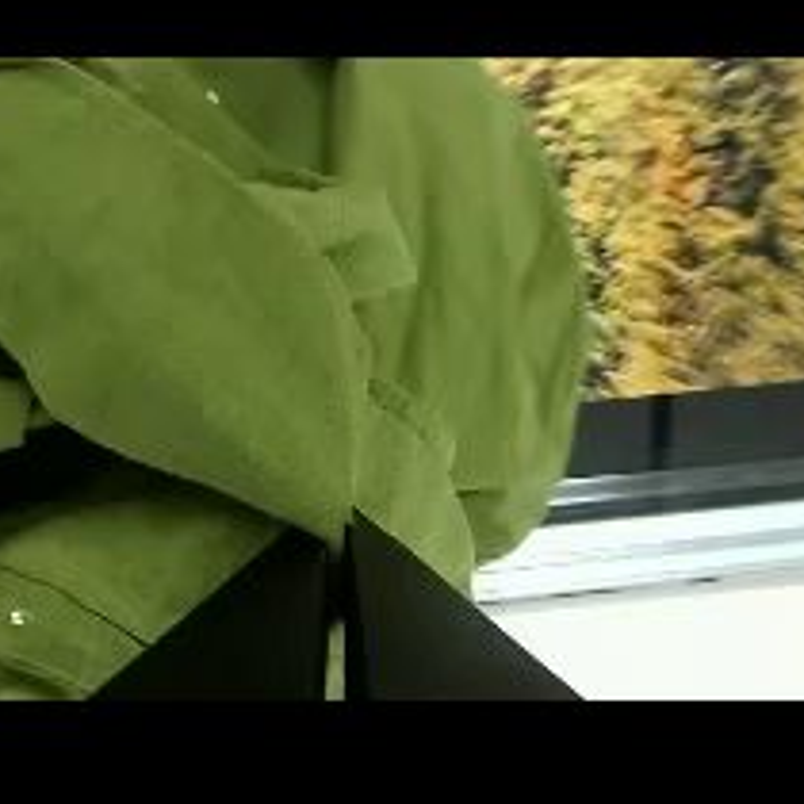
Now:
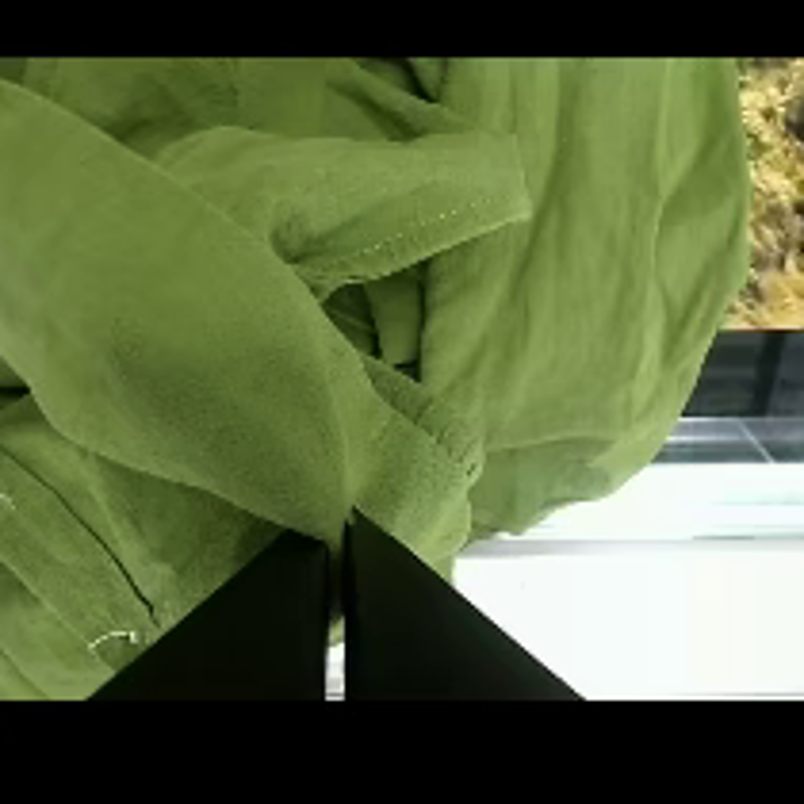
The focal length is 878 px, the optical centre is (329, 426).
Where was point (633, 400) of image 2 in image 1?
[518, 452]
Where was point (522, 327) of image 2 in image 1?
[416, 392]
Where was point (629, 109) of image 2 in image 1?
[480, 211]
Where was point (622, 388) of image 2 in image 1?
[507, 442]
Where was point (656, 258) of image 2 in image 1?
[519, 330]
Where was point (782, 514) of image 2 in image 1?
[664, 560]
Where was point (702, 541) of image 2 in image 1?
[601, 593]
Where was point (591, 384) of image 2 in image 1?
[480, 440]
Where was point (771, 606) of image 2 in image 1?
[670, 648]
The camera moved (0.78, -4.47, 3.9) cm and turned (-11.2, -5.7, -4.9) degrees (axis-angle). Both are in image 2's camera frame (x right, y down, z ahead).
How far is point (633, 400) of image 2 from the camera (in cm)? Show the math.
Match in image 1: (518, 452)
Lens distortion: small
Corrected for the turn = (518, 452) rotated by (11.2, 5.7, 4.9) degrees = (619, 298)
Disparity in y = 298 - 400 = -102 px
Pixels from centre = 298 - 426 = -128 px
Depth = (focal length * move down - pixels from centre * move ahead) / disparity = (878 * (-4.47) - (-128) * 3.9) / (-102) = (-3924.66 - (-499.2)) / (-102) = -3425.46 / (-102) = 33.6 cm
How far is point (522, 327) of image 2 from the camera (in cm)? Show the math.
Match in image 1: (416, 392)
Lens distortion: small
Corrected for the turn = (416, 392) rotated by (11.2, 5.7, 4.9) degrees = (519, 227)
Disparity in y = 227 - 327 = -100 px
Pixels from centre = 227 - 426 = -199 px
Depth = (focal length * move down - pixels from centre * move ahead) / disparity = (878 * (-4.47) - (-199) * 3.9) / (-100) = (-3924.66 - (-776.1)) / (-100) = -3148.56 / (-100) = 31.5 cm
